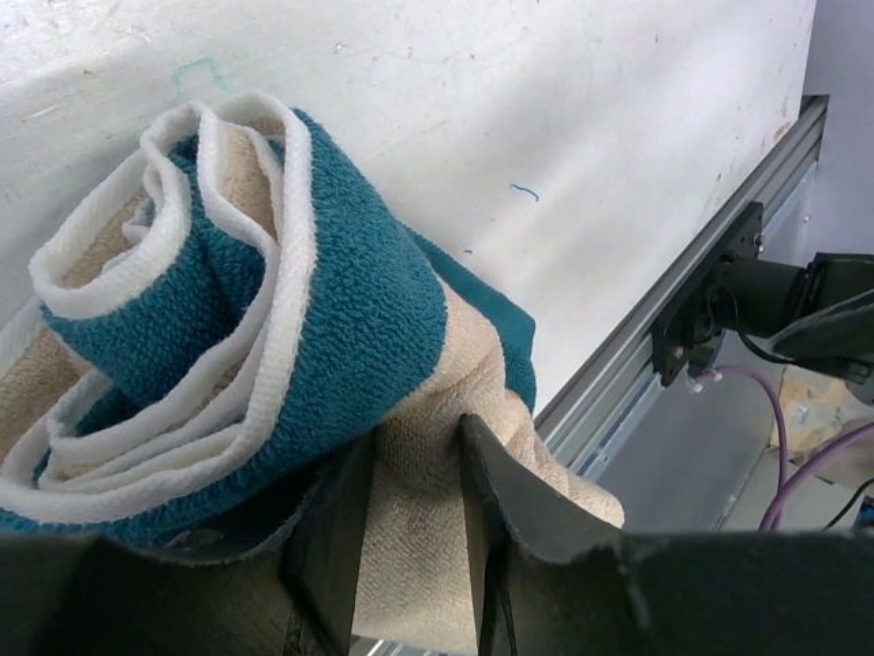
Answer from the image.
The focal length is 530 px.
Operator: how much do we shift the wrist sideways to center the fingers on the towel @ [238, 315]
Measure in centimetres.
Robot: My estimate is 2.9 centimetres left.
